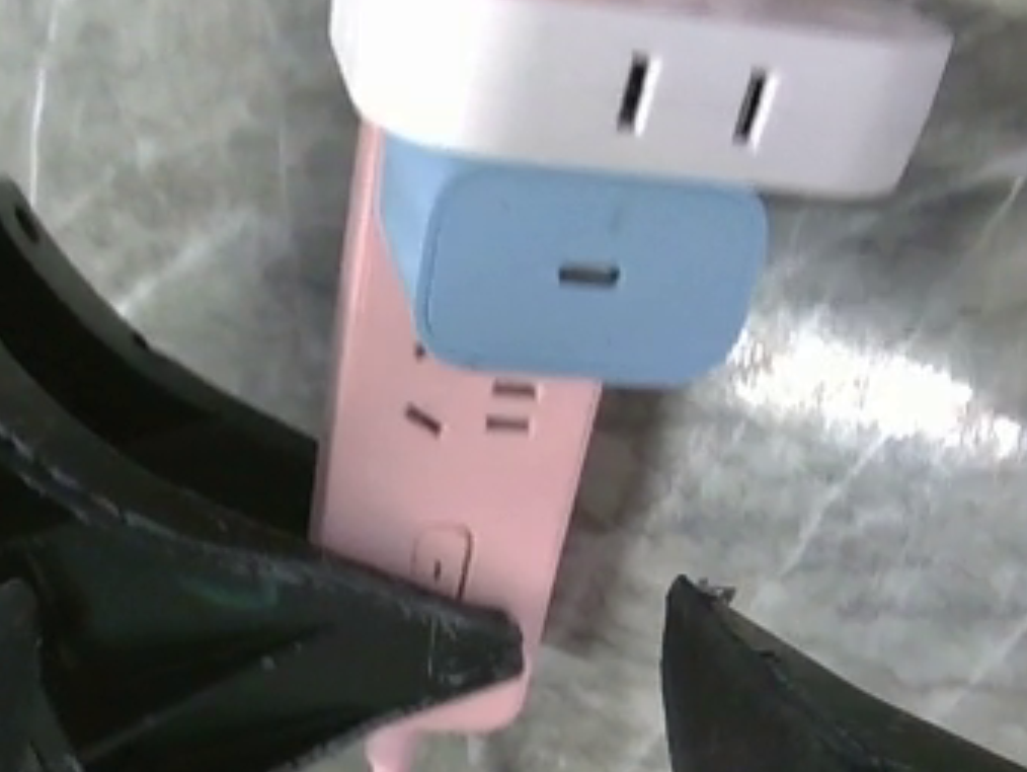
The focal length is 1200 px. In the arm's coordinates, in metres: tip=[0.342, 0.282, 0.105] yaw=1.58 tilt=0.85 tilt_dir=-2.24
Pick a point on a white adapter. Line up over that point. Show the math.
White adapter: at (499, 41)
Going straight down, the gripper lands at: (698, 427)
Offset right in the picture ≈ 0.019 m, ignoring height (the point only appears left of the landing spot because of the viewpoint)
Offset up in the picture ≈ 0.068 m
Picture right, in the arm's axes = (cos(yaw), sin(yaw)) = (cos(1.58), sin(1.58)) = (-0.009, 1.000)
Picture up, in the arm's axes = (-sin(yaw), cos(yaw)) = (-1.000, -0.009)
Move = offset right × picture right + offset up × picture up = 0.019 × (-0.009, 1.000) + 0.068 × (-1.000, -0.009) = (-0.068, 0.018) m
Goal = tip + move = (0.342, 0.282) + (-0.068, 0.018) = (0.274, 0.300) m
Length of the move = √((-0.068)² + 0.018²) = 0.070 m
Lined up before moving (within 0.02 m)? 0.070 ≥ 0.02, so no
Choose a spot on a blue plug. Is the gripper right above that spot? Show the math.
Blue plug: at (548, 275)
Going straight down, the gripper lands at: (698, 427)
Offset right in the picture ≈ 0.012 m, ignoring height (the point only appears left of the landing spot because of the viewpoint)
Offset up in the picture ≈ 0.041 m
Picture right, in the arm's axes = (cos(yaw), sin(yaw)) = (cos(1.58), sin(1.58)) = (-0.009, 1.000)
Picture up, in the arm's axes = (-sin(yaw), cos(yaw)) = (-1.000, -0.009)
Move = offset right × picture right + offset up × picture up = 0.012 × (-0.009, 1.000) + 0.041 × (-1.000, -0.009) = (-0.041, 0.012) m
Goal = tip + move = (0.342, 0.282) + (-0.041, 0.012) = (0.301, 0.294) m
Length of the move = √((-0.041)² + 0.012²) = 0.043 m
Lined up (within 0.02 m)? 0.043 ≥ 0.02, so no
